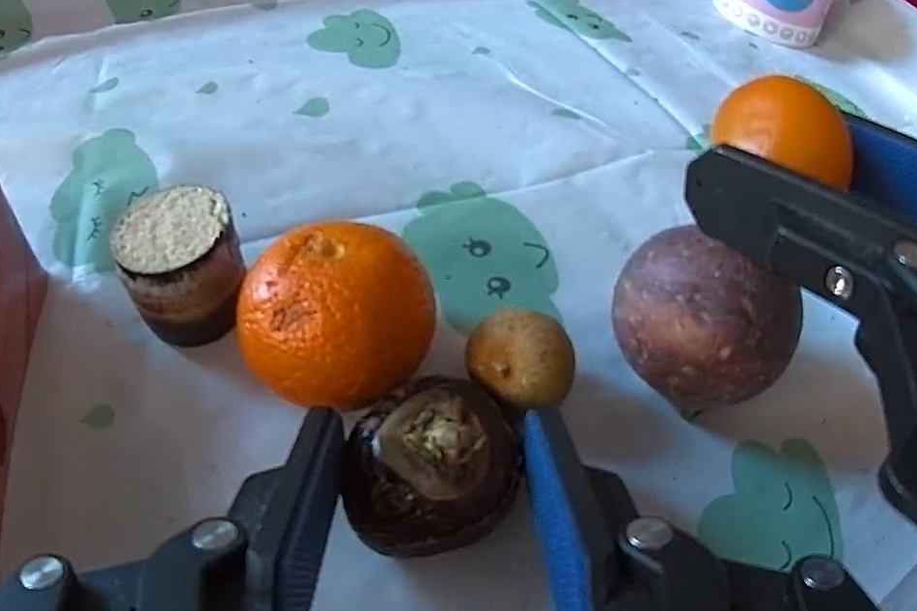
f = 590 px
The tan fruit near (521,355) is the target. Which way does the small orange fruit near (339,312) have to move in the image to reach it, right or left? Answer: right
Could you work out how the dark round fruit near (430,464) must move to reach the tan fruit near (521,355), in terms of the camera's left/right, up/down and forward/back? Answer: right: 2.0 cm; up: 1.8 cm; forward: 2.0 cm
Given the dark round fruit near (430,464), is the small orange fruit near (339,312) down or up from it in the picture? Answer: up
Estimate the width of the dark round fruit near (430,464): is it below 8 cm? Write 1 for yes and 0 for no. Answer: 1
